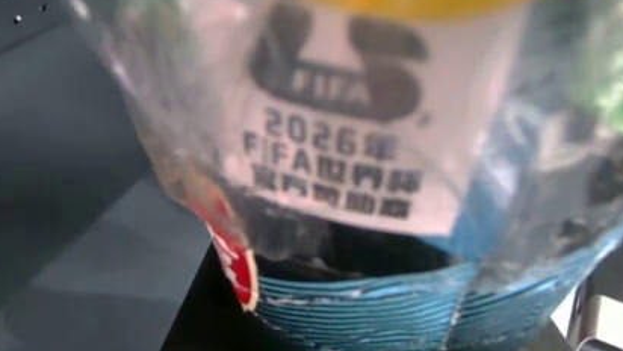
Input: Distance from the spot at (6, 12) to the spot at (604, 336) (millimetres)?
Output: ~527 mm.
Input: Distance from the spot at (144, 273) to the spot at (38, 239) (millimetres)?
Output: ~60 mm.
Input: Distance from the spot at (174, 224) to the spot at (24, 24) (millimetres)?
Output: ~208 mm.
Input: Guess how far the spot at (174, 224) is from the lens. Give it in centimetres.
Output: ~29.1 cm.
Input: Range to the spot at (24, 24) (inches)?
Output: ~14.4 in.
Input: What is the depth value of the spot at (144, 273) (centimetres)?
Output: ~26.7 cm.
